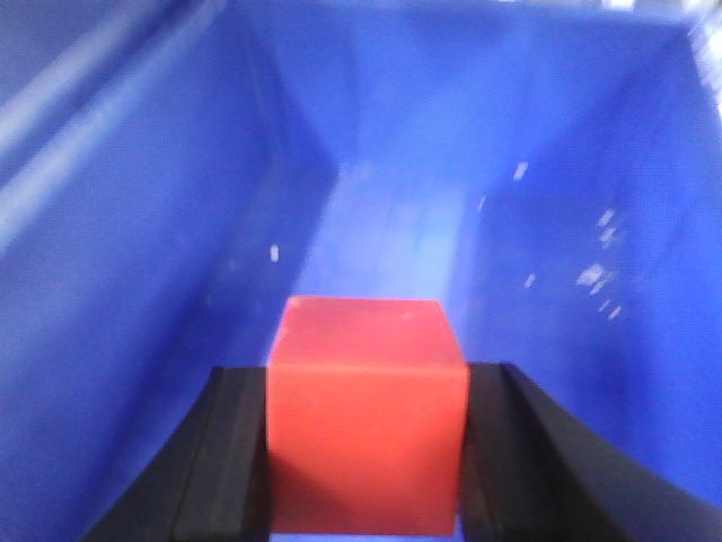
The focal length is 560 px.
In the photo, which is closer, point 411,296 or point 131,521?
point 131,521

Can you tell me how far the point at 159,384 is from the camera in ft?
1.246

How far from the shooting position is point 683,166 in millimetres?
344

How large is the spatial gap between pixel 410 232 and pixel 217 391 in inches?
14.68

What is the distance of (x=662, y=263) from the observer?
362mm

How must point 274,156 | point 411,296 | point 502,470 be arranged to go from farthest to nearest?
point 274,156
point 411,296
point 502,470

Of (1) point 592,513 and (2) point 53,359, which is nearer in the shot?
(1) point 592,513

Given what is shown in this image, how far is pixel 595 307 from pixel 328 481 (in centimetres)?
35.9

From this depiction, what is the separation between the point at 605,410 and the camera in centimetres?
36.0

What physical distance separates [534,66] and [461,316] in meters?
0.193

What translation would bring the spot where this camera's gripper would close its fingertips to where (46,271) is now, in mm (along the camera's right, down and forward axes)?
(-157, -20, 161)

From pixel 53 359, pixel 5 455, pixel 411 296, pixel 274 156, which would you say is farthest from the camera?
pixel 274 156

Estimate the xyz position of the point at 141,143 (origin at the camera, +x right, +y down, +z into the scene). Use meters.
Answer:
(-0.134, -0.065, 0.341)

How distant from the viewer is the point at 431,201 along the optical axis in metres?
0.490

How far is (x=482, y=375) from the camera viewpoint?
0.111 metres

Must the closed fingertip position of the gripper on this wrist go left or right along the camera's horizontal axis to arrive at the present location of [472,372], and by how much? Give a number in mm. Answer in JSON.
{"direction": "right", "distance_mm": 22}

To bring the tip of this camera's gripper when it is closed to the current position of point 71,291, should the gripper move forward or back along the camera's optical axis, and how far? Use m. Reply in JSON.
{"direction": "forward", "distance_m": 0.178}

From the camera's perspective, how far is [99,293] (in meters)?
0.320

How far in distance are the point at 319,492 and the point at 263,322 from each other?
1.045ft

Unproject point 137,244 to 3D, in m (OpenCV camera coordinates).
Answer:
(-0.139, -0.004, 0.346)

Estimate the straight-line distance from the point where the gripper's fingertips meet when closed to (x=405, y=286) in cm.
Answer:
31.2

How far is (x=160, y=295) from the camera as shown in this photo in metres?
0.378

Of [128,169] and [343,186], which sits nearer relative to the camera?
[128,169]

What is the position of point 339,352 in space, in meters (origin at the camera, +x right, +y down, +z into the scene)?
(-0.004, 0.018, 0.098)

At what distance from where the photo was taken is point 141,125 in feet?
1.114

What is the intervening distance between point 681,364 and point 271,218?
12.61 inches

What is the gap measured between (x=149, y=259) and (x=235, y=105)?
0.154m
